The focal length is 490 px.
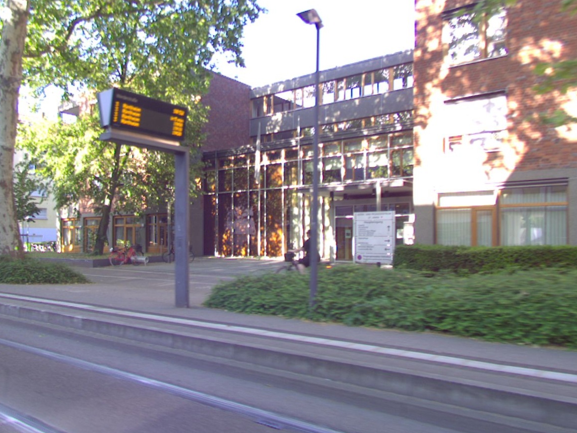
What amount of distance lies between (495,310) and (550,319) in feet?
1.92

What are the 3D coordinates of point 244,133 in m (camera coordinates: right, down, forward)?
(-3.57, -6.43, 39.77)

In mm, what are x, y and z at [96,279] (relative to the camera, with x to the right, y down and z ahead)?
(-7291, 2339, 18003)

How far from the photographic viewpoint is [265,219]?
38201 millimetres

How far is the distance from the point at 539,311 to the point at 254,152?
90.1 ft

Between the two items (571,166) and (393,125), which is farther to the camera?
(393,125)

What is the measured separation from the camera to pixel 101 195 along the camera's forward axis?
3395 centimetres

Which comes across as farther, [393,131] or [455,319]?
[393,131]

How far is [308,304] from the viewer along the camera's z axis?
792 cm

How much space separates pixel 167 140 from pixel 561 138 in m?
13.2

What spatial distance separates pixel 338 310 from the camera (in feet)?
24.7

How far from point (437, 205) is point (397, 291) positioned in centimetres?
1173

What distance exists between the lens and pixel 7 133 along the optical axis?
44.8ft

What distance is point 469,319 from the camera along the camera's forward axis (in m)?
6.75

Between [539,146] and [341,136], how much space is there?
13.7 m

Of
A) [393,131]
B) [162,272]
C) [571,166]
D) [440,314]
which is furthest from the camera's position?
[393,131]

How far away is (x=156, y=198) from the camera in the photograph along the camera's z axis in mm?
28187

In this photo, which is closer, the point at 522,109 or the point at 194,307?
the point at 194,307

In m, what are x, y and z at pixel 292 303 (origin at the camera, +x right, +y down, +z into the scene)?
(0.05, 1.39, 8.18)

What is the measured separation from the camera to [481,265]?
1588cm

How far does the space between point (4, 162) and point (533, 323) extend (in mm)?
13867

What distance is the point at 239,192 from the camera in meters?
33.4

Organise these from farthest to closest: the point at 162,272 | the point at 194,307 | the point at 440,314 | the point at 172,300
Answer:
the point at 162,272, the point at 172,300, the point at 194,307, the point at 440,314
